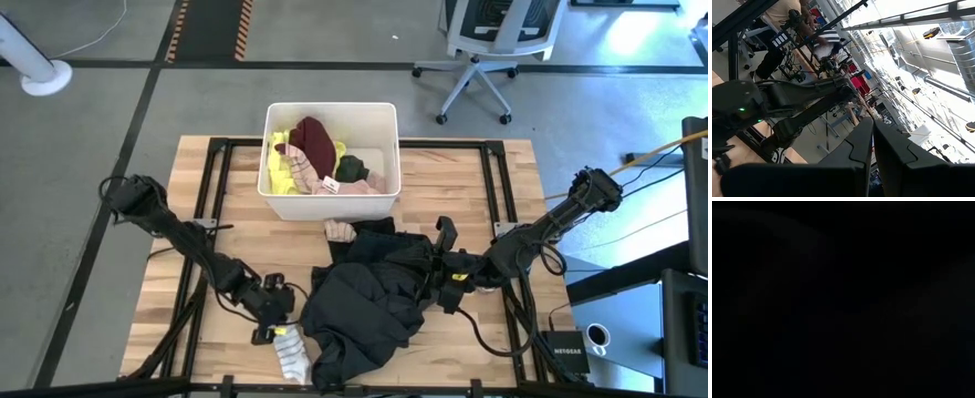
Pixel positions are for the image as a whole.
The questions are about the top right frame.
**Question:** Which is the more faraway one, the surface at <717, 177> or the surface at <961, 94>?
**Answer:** The surface at <961, 94>.

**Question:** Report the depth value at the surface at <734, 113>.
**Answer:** Roughly 12.8 inches.

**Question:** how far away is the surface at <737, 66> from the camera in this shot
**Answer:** Roughly 21.5 inches.

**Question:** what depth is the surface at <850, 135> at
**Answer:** Roughly 3.1 inches.

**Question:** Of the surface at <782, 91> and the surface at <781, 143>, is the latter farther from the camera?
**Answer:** Yep.

